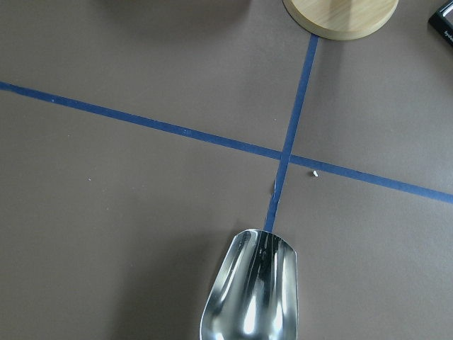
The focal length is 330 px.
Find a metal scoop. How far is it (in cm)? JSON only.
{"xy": [252, 300], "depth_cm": 33.8}
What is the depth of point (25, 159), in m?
0.385
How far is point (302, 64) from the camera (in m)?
0.401
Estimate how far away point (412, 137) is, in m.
0.389
